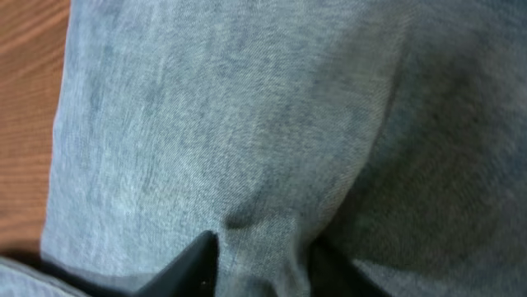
Is the jeans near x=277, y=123 positioned less than 90 mm from the arm's fingertips?
=> Yep
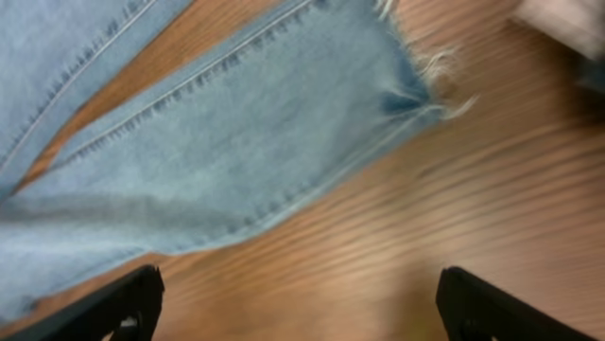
Is the jeans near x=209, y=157 positioned less than 140 mm from the arm's fingertips?
=> Nope
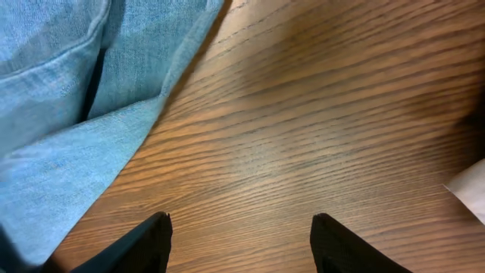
Is the jeans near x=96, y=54 positioned less than 100 mm from the arm's fingertips?
=> Nope
